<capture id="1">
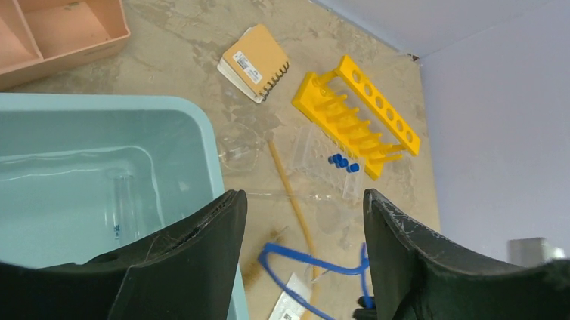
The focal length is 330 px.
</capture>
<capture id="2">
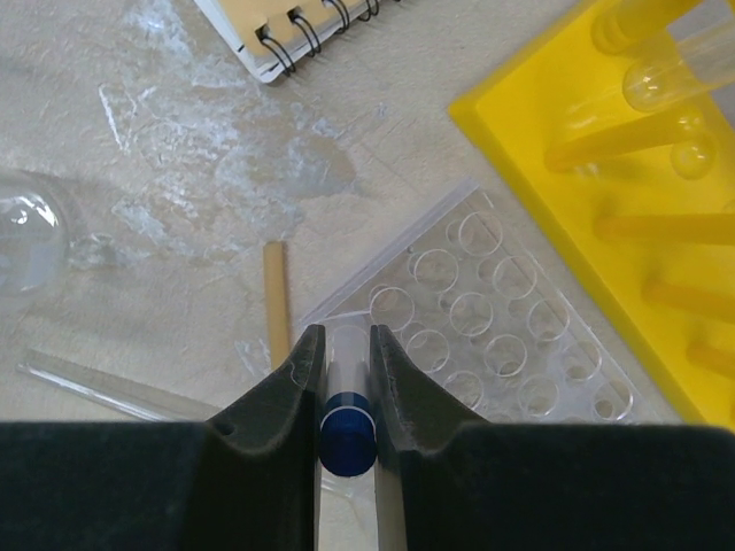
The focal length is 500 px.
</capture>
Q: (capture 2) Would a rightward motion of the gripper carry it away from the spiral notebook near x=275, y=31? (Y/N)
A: Y
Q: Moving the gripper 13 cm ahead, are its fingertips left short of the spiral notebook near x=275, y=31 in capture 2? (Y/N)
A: N
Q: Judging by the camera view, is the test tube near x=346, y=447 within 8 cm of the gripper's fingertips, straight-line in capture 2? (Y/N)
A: Y
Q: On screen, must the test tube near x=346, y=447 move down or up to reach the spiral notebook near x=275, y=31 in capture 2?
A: up
